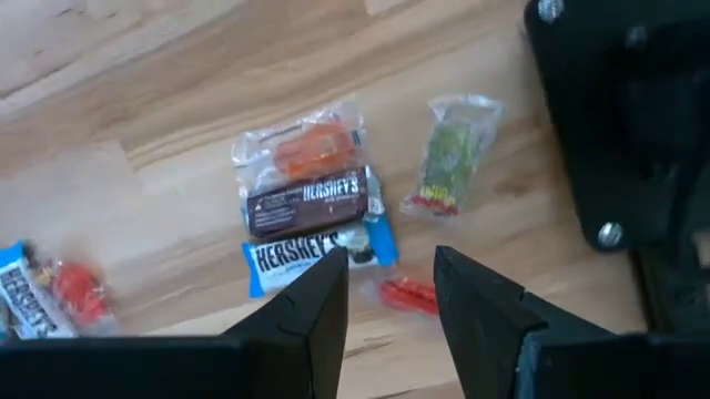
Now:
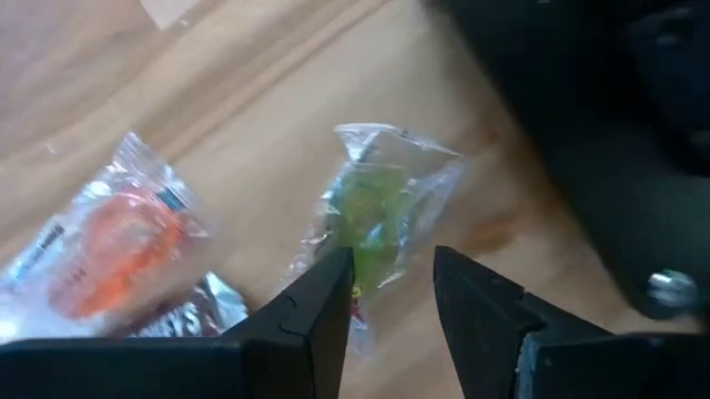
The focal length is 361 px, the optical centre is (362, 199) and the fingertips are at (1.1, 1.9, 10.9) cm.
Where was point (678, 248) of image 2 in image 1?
[629, 219]
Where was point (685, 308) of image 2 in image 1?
[620, 247]
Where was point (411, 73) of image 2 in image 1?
[501, 75]
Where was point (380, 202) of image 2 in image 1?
[458, 141]
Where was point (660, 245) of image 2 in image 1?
[619, 215]
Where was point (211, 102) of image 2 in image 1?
[381, 63]
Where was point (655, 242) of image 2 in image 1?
[617, 213]
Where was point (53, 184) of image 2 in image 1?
[287, 84]
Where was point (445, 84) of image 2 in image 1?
[521, 87]
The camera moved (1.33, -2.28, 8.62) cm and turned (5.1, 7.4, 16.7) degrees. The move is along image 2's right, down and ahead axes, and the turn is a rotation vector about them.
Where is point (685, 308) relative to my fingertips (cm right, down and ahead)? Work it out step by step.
Same point in image 1: (620, 247)
Lens distortion: small
Corrected for the turn = (620, 247) rotated by (-5.1, -7.4, -16.7) degrees = (564, 210)
Disparity in x = 564 - 685 = -121 px
Pixels from centre = 564 - 362 = 202 px
Depth = (focal length * move right - pixels from centre * move ahead) / disparity = (361 * 1.33 - 202 * 8.62) / (-121) = (480.13 - 1741.24) / (-121) = -1261.11 / (-121) = 10.4 cm
Right of the camera = (x - centre x) * depth / focal length = (685 - 362) * 10.4 / 361 = 9.3 cm
Down from the camera = (y - centre y) * depth / focal length = (308 - 199) * 10.4 / 361 = 3.1 cm
Offset = (right, down, depth) - fingertips = (9.3, 3.1, 10.4) - (1.1, 1.9, 10.9) = (8.2, 1.2, -0.5) cm
Between the fingers? no
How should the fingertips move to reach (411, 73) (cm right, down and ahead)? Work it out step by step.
Same point in image 1: (501, 75)
Lens distortion: small
Corrected for the turn = (501, 75) rotated by (-5.1, -7.4, -16.7) degrees = (413, 87)
Disparity in y = 87 - 73 = 14 px
Pixels from centre = 87 - 199 = -112 px
Depth = (focal length * move down - pixels from centre * move ahead) / disparity = (361 * (-2.28) - (-112) * 8.62) / 14 = (-823.08 - (-965.44)) / 14 = 142.36 / 14 = 10.2 cm
Right of the camera = (x - centre x) * depth / focal length = (411 - 362) * 10.2 / 361 = 1.4 cm
Down from the camera = (y - centre y) * depth / focal length = (73 - 199) * 10.2 / 361 = -3.6 cm
Offset = (right, down, depth) - fingertips = (1.4, -3.6, 10.2) - (1.1, 1.9, 10.9) = (0.3, -5.5, -0.7) cm
Between the fingers? no
